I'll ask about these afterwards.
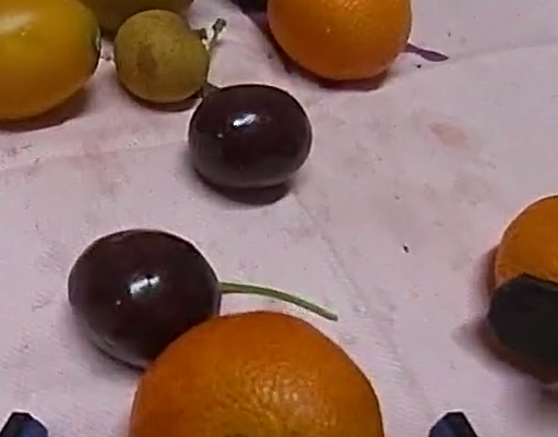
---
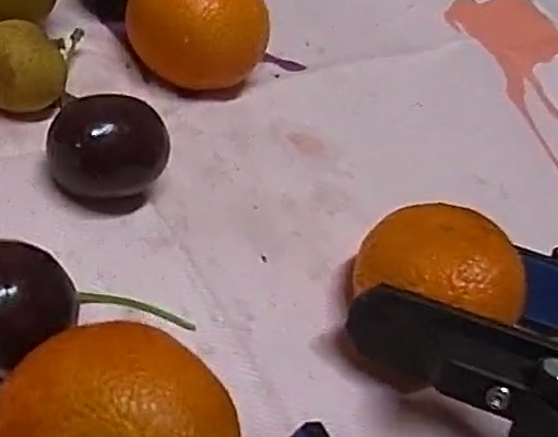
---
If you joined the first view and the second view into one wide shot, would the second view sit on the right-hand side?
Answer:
yes
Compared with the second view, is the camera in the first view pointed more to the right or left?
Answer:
left
